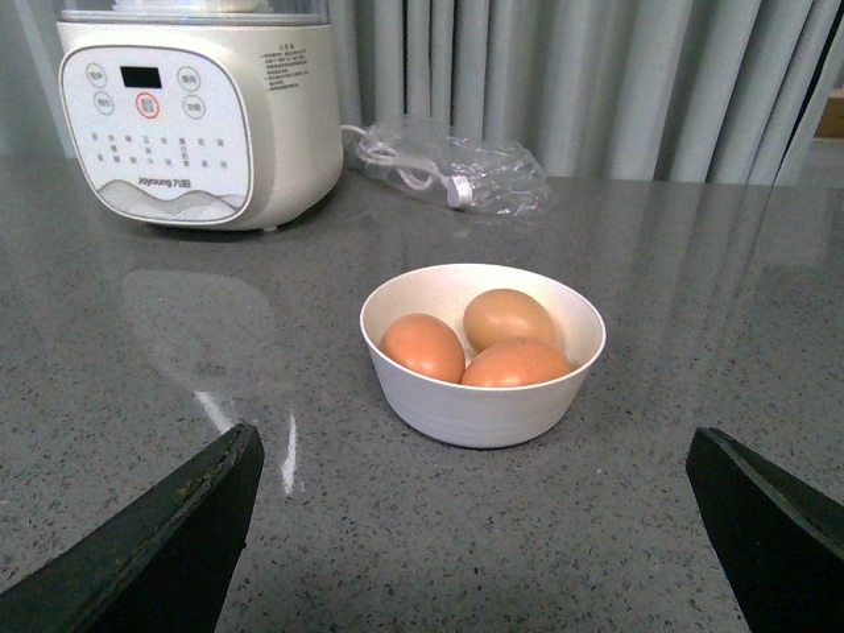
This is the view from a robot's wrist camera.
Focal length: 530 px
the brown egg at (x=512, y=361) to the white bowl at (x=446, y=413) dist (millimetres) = 38
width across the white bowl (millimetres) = 102
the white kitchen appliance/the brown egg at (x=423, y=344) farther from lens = white kitchen appliance
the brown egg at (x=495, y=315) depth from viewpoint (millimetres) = 281
